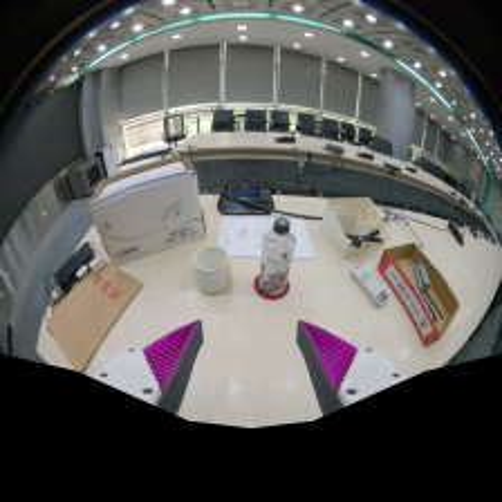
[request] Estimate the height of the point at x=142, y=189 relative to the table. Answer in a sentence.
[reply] Its height is 220 millimetres.
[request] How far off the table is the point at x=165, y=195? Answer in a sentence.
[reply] Its height is 185 millimetres.
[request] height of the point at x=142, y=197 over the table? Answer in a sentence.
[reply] Its height is 200 millimetres.
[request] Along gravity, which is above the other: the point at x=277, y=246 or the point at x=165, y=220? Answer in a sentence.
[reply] The point at x=277, y=246 is higher.
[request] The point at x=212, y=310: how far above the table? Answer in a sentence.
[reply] Its height is 0 millimetres.
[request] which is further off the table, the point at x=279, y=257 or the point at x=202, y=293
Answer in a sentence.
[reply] The point at x=279, y=257 is higher.
